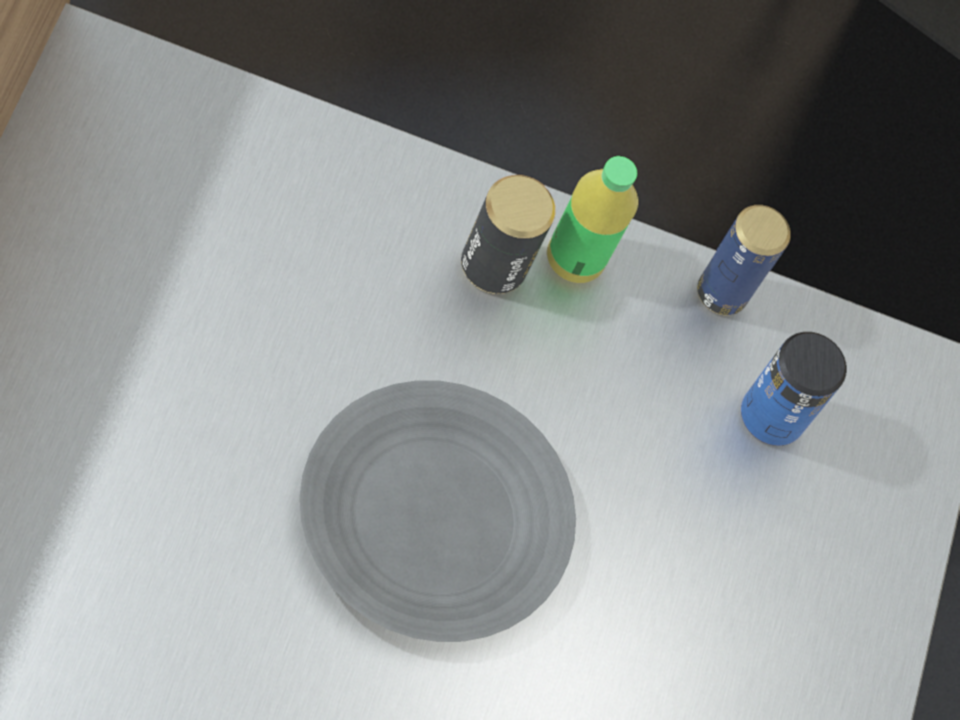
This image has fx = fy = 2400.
From where the camera is, is the spot at (920, 89) the more distant one compared to the plate at (437, 511)?
Answer:
Yes
Depth to the can at (743, 260), please. (Unit: m) Round it.
Answer:
2.3 meters
Need to know the nearer one: the spot at (936, 657) or the bottle at (594, 222).
Answer:
The bottle at (594, 222)
how much behind the spot at (360, 498) is the spot at (549, 178)
(Unit: m) Round it.
Answer:
1.1 meters
